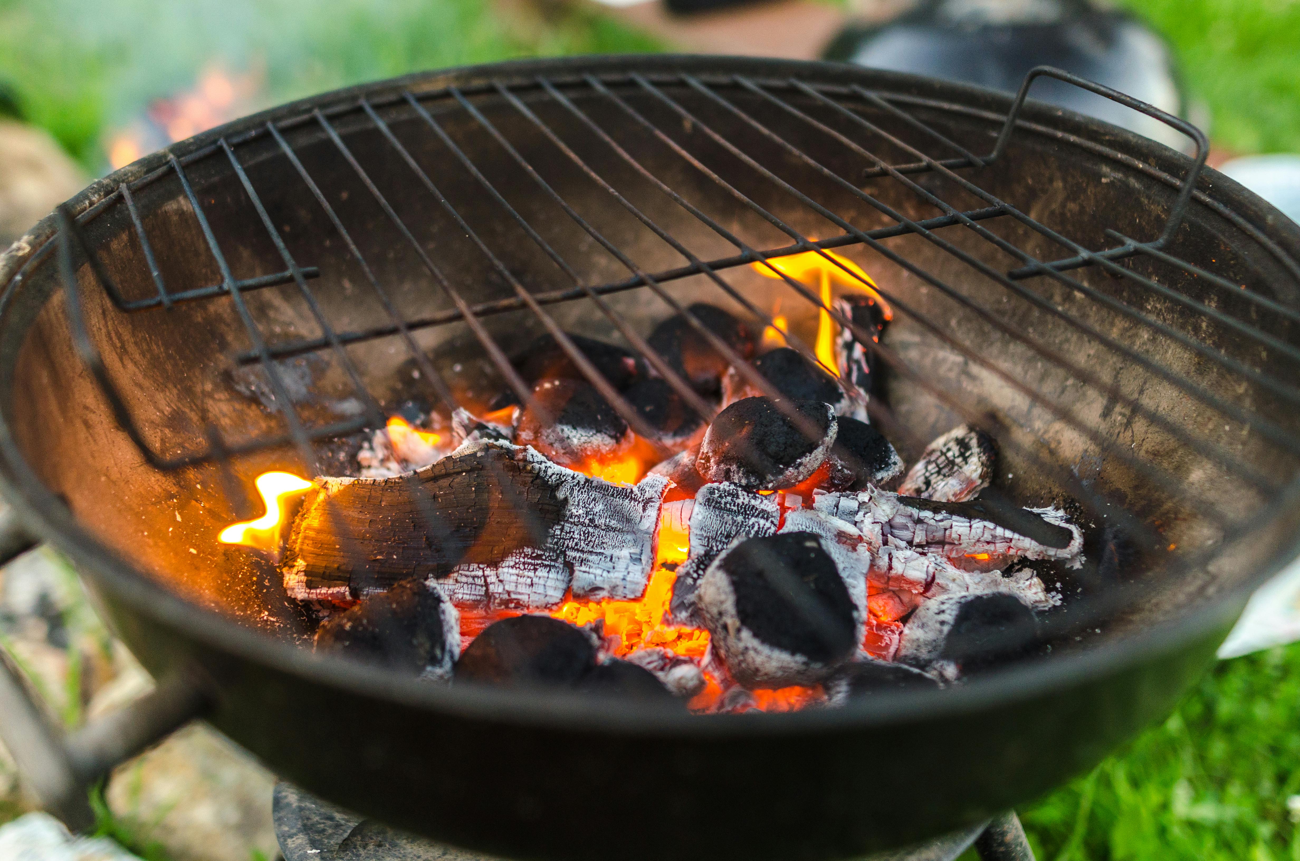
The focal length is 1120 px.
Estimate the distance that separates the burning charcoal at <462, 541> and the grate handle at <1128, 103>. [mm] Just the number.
323
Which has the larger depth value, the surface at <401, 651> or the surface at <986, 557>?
surface at <986, 557>
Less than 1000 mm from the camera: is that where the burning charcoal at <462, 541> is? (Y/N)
Y
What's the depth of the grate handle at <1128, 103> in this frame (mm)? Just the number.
451
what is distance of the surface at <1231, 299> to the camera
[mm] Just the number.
443
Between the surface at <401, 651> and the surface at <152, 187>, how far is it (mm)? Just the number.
243
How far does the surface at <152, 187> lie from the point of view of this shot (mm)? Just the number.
494
